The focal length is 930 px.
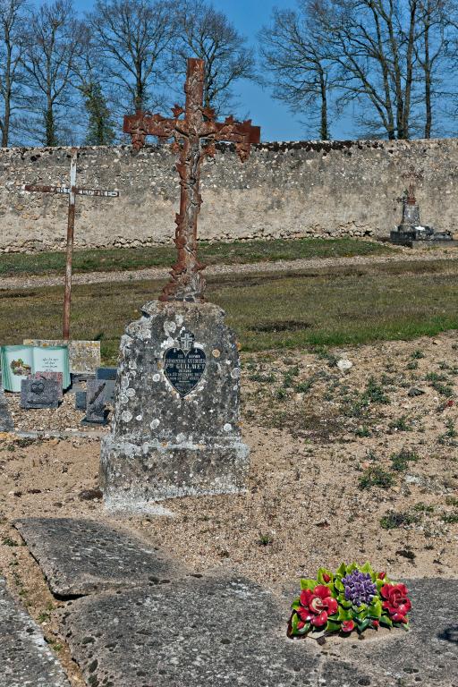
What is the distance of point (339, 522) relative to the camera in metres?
6.06

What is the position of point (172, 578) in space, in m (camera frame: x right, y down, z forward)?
(-0.30, 1.26, 5.01)

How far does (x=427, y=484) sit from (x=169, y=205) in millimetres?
19948

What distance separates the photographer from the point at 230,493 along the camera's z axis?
6652mm

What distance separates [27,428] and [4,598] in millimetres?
3518

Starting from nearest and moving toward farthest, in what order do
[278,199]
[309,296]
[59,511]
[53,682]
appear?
[53,682], [59,511], [309,296], [278,199]

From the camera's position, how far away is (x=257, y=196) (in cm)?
2620

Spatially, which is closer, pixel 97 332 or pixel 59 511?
pixel 59 511

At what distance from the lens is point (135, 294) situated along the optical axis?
54.8 ft

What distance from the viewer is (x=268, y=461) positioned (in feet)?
23.7

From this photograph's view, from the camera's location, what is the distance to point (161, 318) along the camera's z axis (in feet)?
21.7

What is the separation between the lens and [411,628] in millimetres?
4383

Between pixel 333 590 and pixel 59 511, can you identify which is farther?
pixel 59 511

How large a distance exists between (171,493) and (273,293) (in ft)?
31.6

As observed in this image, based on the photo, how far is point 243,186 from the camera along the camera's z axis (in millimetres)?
26047

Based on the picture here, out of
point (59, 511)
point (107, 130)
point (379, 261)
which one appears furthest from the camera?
point (107, 130)

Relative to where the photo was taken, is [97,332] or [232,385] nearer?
[232,385]

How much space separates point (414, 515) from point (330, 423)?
6.79ft

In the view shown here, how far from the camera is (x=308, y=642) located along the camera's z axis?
4.28 m

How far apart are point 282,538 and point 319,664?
1.74 metres

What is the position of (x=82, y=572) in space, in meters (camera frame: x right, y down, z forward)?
(-0.77, 1.20, 4.89)

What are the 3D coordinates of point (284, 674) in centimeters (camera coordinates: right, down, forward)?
(24, 141, 396)

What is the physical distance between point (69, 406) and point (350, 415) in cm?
263
